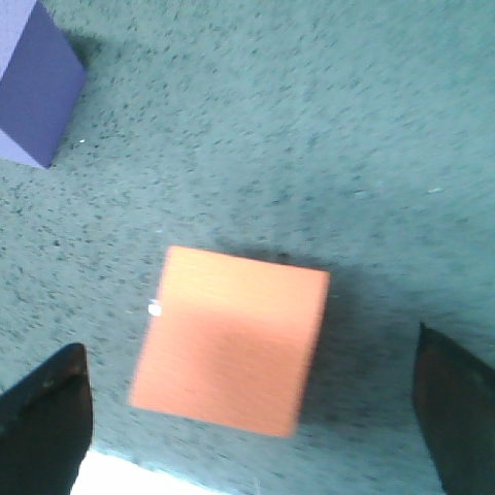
Input: After rotating the picture half a turn, is the orange cube @ [227, 355] on the left or right of the purple cube @ [0, 74]?
Output: Left
Input: Moving your eyes upward from the bottom of the picture, which do you hit first: the orange cube @ [227, 355] or the purple cube @ [0, 74]?
Output: The orange cube
Input: Treated as a south-up map, would the orange cube @ [227, 355] lie to the north of the purple cube @ [0, 74]?
Output: Yes
Input: If the orange cube @ [227, 355] and the purple cube @ [0, 74] swapped places, which way would the purple cube @ [0, 74] have to move across the image, right or left?
Output: Right
